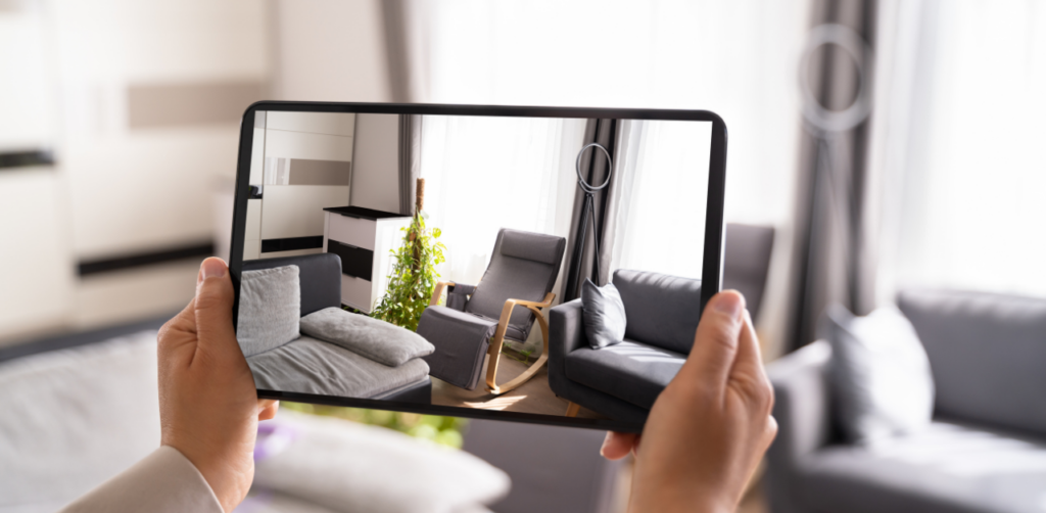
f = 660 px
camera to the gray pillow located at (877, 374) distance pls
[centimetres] Its depth is about 188.4 cm.
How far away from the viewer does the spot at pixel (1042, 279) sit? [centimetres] Depth: 221.3 cm.
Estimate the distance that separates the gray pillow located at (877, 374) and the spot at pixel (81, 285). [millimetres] roughly 3031 mm
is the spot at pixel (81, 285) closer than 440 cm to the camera yes
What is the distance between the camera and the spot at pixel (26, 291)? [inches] Around 100.5 in.
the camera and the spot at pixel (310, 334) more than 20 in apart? yes
